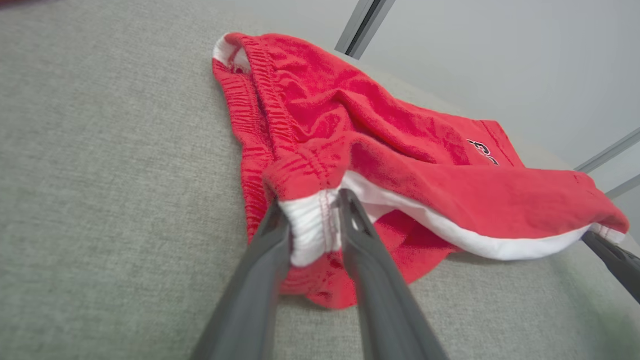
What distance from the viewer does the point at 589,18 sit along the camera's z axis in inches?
23.15

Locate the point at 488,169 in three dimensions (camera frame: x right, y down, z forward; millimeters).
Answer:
(130, -8, 207)

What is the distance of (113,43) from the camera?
0.558 ft

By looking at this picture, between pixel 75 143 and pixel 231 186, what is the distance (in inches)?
2.83

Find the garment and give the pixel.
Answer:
[393, 152]

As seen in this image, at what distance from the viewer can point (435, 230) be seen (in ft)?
0.521

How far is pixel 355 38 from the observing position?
25.01 inches

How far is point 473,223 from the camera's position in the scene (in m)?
0.176

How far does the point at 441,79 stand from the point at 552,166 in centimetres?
37.3

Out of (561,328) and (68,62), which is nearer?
(68,62)

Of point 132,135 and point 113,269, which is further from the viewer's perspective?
point 132,135

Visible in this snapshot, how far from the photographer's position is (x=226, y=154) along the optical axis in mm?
153

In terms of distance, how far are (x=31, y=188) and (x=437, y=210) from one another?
188 mm

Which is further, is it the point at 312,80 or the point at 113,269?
the point at 312,80

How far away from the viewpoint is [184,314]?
0.105 meters

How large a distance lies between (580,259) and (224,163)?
34.8 cm

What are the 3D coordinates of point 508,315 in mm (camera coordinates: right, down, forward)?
(124, 89, 175)

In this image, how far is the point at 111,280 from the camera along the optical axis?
0.101 m
